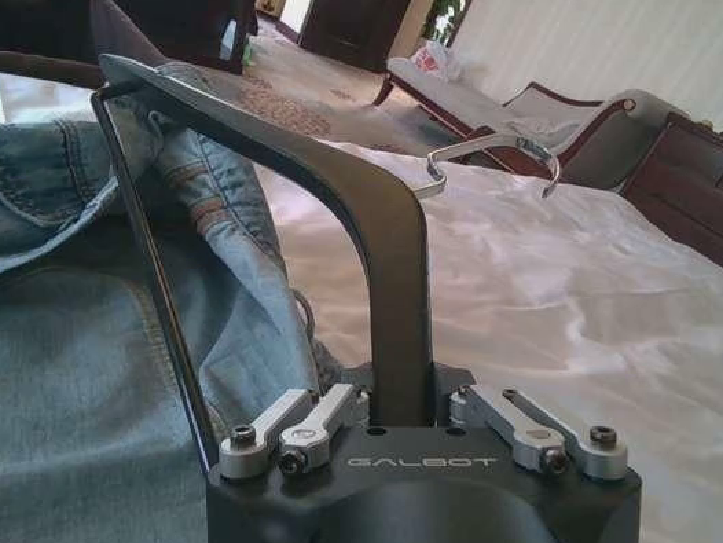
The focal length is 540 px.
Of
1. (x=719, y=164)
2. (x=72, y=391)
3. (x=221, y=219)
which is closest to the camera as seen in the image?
(x=72, y=391)

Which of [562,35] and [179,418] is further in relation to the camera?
[562,35]

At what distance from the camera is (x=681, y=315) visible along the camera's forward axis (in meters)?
0.878

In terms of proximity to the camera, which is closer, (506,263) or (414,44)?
(506,263)

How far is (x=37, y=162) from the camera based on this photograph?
39.9cm

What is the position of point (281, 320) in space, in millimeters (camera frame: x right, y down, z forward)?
(-55, 34, 374)

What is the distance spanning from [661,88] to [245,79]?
254.8 cm

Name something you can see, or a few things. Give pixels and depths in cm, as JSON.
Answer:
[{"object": "jacket", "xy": [55, 378], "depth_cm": 34.3}]

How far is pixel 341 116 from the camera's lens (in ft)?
11.492

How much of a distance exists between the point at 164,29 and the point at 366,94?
1.662m

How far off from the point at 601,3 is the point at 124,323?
390.7cm

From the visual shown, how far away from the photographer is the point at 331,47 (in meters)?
4.805

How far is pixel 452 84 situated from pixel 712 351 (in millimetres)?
3358

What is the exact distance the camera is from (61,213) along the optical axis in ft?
1.337

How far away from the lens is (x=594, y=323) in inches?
27.53

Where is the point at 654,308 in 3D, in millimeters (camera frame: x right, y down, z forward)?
(468, 59, 842)

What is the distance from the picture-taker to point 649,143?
2972 millimetres

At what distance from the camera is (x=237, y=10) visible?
10.445ft
